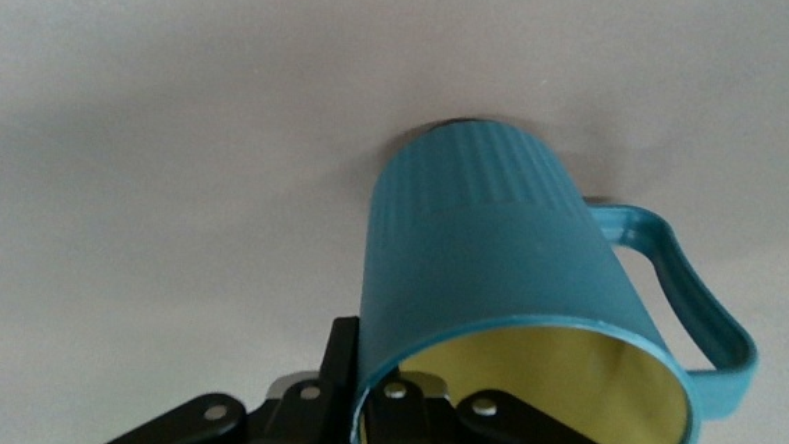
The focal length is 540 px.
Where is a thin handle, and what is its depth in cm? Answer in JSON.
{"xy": [638, 228], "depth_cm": 19.8}
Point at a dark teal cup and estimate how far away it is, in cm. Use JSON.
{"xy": [498, 288], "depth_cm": 12.1}
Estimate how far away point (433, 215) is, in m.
0.15
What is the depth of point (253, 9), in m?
0.18
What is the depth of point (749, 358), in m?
0.14
